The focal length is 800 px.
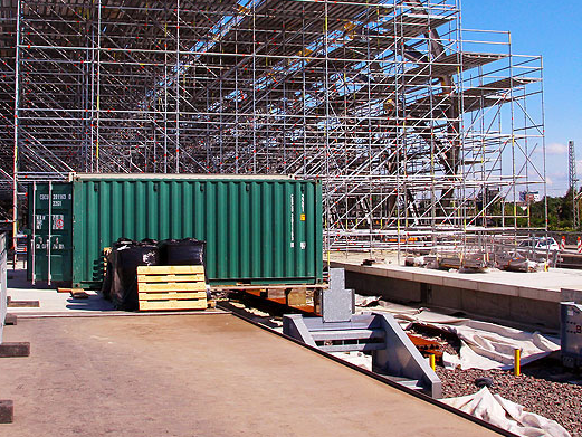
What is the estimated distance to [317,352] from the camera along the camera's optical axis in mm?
10547

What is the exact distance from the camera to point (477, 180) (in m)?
33.7

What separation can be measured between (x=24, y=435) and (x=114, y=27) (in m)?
27.1

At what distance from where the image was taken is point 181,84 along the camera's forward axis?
35.4 m

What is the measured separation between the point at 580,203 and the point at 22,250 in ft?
182

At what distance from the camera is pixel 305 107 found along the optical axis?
33.1 m

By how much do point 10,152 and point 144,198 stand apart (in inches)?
661

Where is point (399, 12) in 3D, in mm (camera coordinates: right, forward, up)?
(4326, 31476, 8203)

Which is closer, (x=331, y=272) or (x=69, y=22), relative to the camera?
(x=331, y=272)

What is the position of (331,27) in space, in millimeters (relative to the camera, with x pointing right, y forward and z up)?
(1681, 32945, 7978)

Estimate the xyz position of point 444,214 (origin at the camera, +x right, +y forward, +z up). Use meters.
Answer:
(7.02, 36.89, 0.23)

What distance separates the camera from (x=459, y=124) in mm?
33027

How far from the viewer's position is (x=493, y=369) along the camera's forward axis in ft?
47.2

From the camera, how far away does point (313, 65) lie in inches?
1351

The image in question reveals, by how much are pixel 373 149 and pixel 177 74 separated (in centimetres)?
951

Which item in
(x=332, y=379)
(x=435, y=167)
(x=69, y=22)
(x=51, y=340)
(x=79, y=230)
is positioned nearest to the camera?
(x=332, y=379)

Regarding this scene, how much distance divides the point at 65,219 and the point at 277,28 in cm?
1896

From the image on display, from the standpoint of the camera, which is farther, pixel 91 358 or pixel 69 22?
pixel 69 22

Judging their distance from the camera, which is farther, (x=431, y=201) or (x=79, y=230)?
(x=431, y=201)

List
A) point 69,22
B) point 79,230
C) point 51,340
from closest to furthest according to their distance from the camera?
point 51,340 → point 79,230 → point 69,22

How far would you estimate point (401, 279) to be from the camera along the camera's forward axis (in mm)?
24081

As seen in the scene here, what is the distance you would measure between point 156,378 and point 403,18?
26751mm

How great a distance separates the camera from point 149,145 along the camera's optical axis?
32546mm
